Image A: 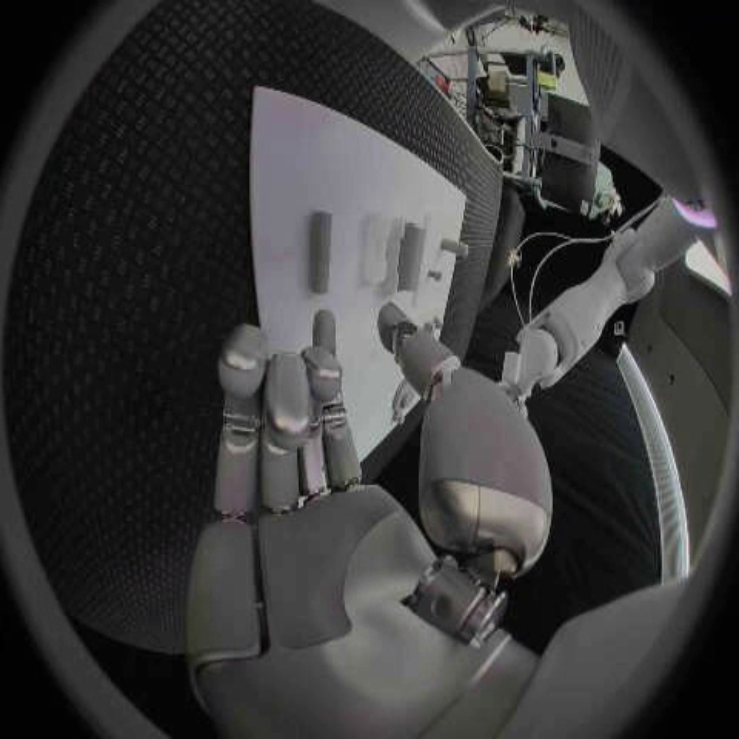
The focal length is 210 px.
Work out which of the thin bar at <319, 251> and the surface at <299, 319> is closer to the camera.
The thin bar at <319, 251>.
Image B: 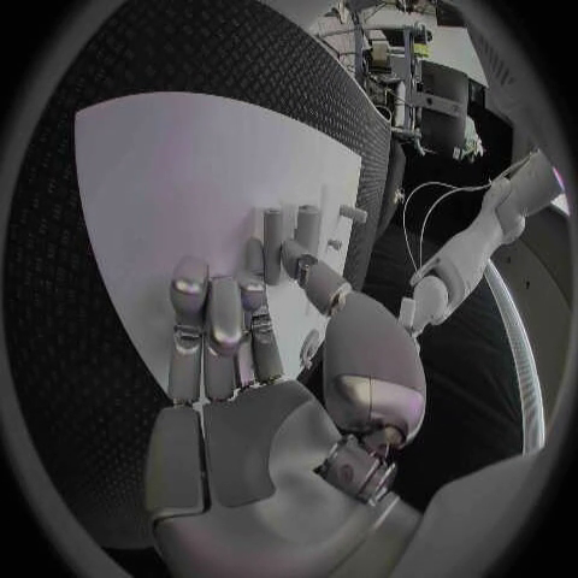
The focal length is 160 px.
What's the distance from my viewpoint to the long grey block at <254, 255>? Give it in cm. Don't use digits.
Thirteen centimetres.
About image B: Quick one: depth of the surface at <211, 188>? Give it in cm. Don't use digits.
Nine centimetres.
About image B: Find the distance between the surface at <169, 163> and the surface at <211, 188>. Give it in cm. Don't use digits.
Three centimetres.
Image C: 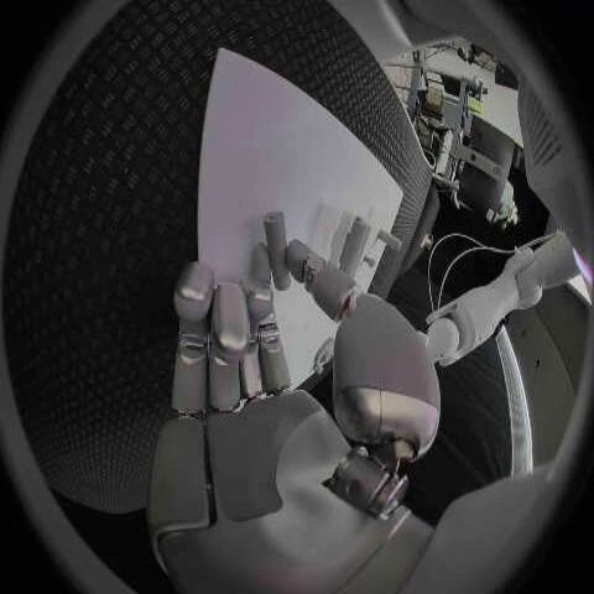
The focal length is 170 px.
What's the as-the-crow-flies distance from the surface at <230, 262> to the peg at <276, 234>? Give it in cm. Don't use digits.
Four centimetres.
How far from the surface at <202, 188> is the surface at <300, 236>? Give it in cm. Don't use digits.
Nine centimetres.
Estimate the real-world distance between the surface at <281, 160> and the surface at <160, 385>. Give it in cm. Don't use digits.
Eighteen centimetres.
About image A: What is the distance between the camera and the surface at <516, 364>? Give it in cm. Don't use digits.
Thirty-two centimetres.
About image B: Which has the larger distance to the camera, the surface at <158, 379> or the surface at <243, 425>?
The surface at <158, 379>.
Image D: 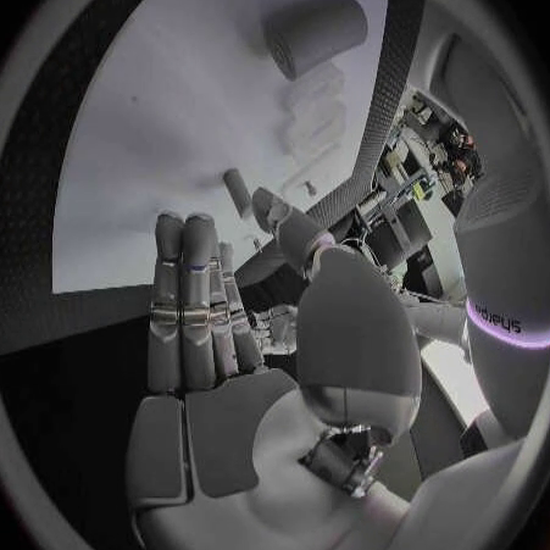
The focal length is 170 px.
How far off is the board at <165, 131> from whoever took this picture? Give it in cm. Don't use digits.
Eight centimetres.
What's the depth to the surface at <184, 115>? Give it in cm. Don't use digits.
Eight centimetres.
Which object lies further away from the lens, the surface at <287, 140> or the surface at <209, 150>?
The surface at <287, 140>.
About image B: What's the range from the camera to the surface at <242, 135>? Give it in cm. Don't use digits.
Nine centimetres.
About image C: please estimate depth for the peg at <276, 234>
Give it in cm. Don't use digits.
Eleven centimetres.
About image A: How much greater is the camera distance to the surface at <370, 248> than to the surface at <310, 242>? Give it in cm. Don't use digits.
Five centimetres.
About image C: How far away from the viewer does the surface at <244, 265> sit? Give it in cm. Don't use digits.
Twelve centimetres.
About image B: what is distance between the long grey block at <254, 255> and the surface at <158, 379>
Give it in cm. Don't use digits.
Eleven centimetres.
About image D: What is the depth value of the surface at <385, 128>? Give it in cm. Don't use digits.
Twenty-three centimetres.
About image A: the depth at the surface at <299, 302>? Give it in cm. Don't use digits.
Sixteen centimetres.
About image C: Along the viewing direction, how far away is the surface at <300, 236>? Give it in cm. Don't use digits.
Fifteen centimetres.
